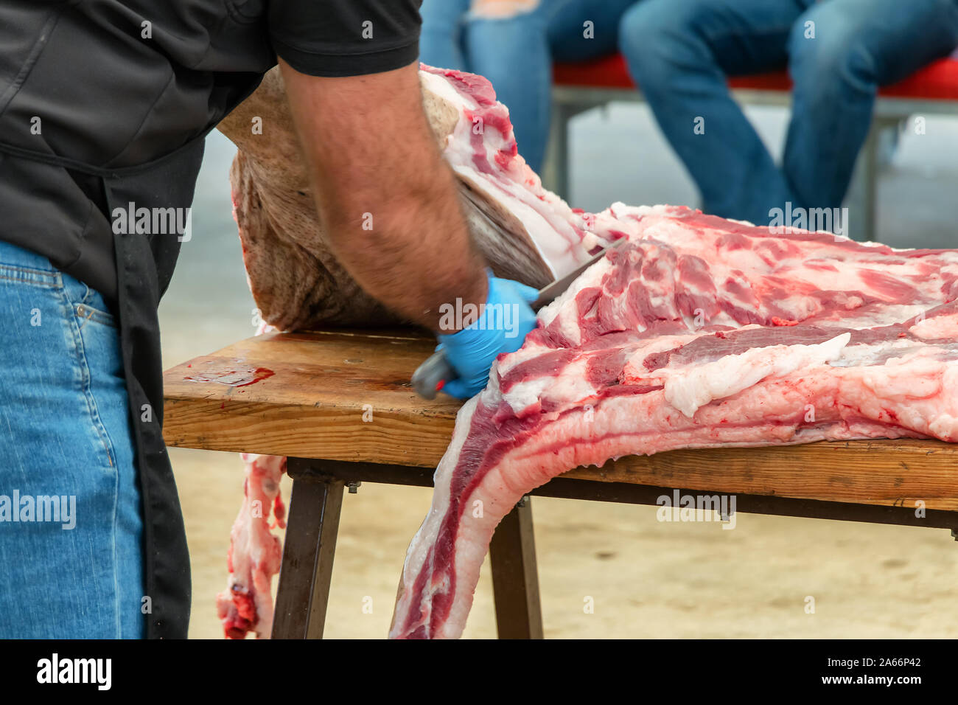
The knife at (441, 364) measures 0.1 ft across.
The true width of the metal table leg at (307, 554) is 0.2 ft.
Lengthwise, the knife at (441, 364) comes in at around 0.9 ft.
